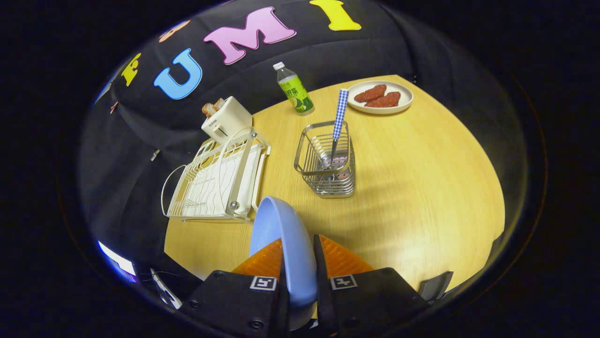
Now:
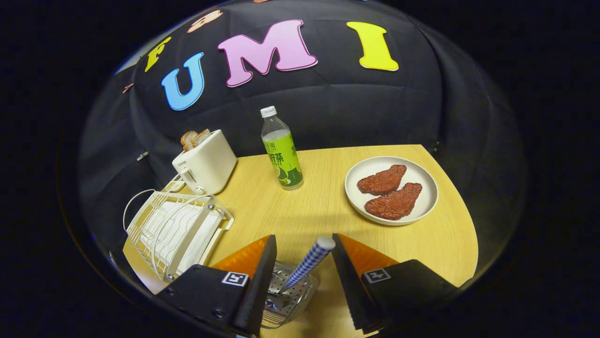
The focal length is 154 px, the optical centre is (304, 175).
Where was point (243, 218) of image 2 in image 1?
[278, 143]
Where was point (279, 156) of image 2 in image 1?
[294, 90]
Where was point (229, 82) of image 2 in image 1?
[226, 61]
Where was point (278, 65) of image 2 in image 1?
[265, 41]
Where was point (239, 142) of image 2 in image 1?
[250, 103]
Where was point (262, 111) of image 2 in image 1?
[274, 66]
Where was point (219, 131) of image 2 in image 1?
[232, 97]
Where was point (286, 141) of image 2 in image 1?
[296, 80]
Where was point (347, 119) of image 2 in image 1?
[332, 66]
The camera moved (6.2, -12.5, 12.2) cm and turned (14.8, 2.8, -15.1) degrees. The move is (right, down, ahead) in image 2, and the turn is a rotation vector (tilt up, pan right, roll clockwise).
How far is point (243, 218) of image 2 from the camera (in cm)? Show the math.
In image 1: (278, 143)
Lens distortion: too large to triangulate
Depth ≈ 31.7 cm
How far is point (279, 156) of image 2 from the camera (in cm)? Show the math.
In image 1: (294, 90)
Lens distortion: too large to triangulate
Depth ≈ 30.4 cm
